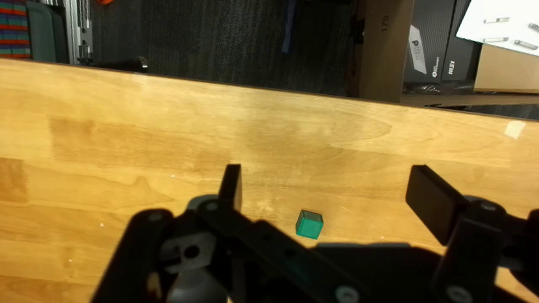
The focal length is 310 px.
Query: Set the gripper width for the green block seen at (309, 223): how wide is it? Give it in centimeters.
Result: 3.9 cm
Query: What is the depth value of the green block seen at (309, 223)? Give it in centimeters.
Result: 47.7 cm
